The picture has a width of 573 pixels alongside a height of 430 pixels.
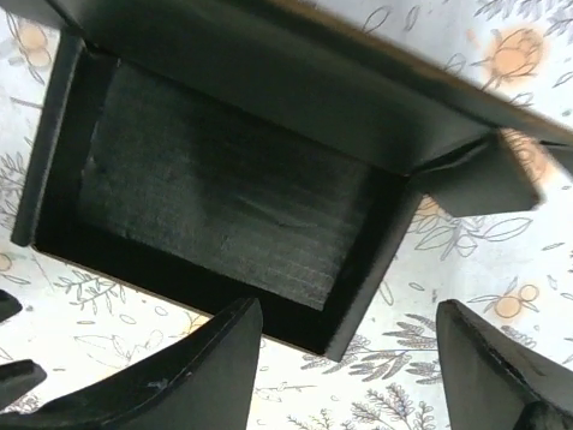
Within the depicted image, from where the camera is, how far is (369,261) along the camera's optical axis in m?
0.199

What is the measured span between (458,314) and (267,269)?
0.114 metres

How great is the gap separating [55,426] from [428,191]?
0.152 metres

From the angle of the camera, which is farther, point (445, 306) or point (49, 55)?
point (49, 55)

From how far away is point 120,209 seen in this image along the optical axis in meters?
0.222

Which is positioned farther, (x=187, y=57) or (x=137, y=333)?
(x=137, y=333)

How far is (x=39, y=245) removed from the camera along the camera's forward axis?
205 millimetres

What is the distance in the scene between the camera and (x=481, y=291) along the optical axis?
22.0 cm

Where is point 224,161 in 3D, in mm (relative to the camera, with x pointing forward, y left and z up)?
(213, 24, 21)

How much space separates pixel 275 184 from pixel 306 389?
0.098 m

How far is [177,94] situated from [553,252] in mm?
168

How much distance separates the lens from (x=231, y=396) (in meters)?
0.114

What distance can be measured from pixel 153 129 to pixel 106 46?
38 millimetres

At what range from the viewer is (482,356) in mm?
94

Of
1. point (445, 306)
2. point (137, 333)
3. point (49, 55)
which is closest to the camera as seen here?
point (445, 306)

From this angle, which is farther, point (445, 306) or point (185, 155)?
point (185, 155)

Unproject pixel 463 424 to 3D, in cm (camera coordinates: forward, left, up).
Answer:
(11.0, -4.0, -4.7)

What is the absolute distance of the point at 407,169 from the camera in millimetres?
184

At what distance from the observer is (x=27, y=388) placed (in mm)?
160

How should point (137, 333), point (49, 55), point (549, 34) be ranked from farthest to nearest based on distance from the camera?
point (137, 333), point (49, 55), point (549, 34)

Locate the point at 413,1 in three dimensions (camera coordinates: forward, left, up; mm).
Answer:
(193, -48, 79)

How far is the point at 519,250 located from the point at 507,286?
0.056ft

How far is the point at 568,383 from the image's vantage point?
78 mm
